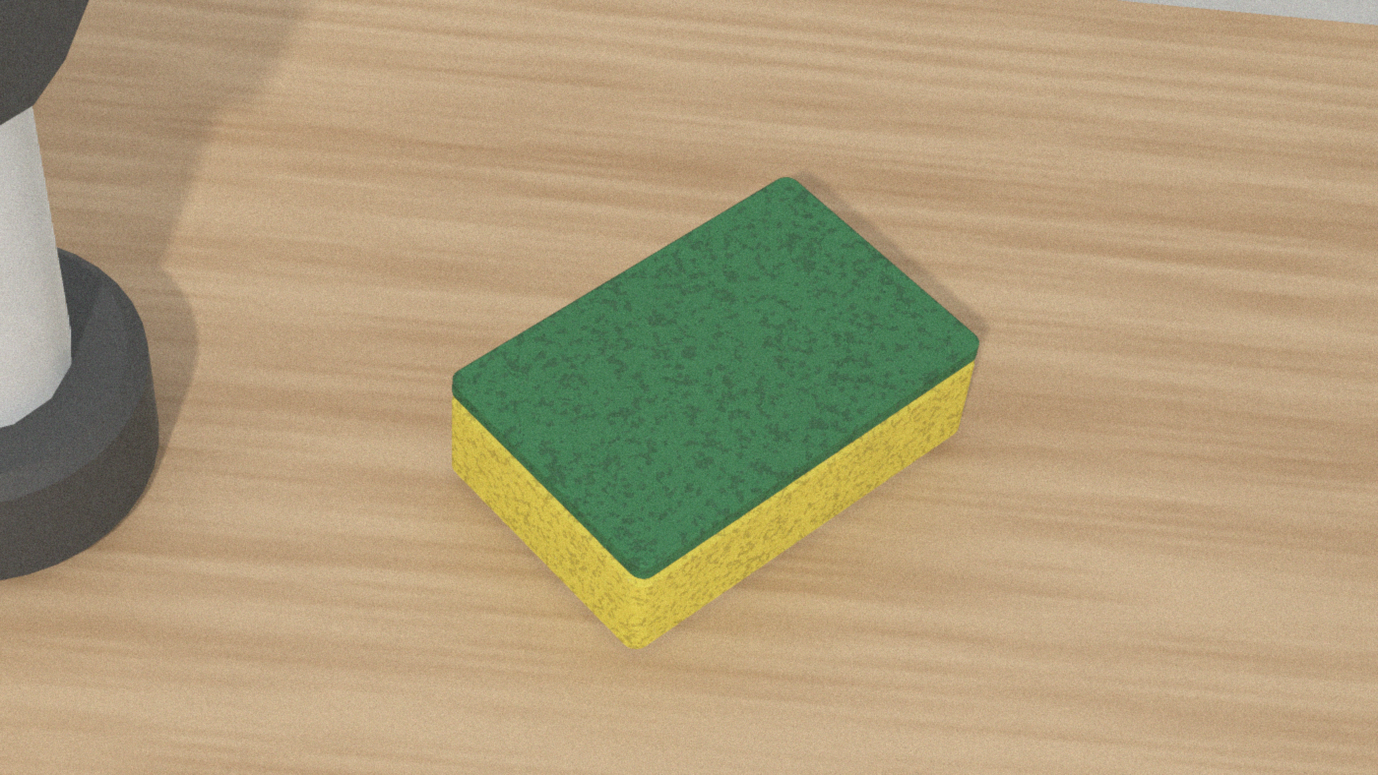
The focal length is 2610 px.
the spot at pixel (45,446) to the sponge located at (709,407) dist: 13.9 centimeters
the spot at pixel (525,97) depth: 66.3 centimeters
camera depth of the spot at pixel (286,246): 62.5 centimeters
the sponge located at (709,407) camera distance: 56.1 centimeters
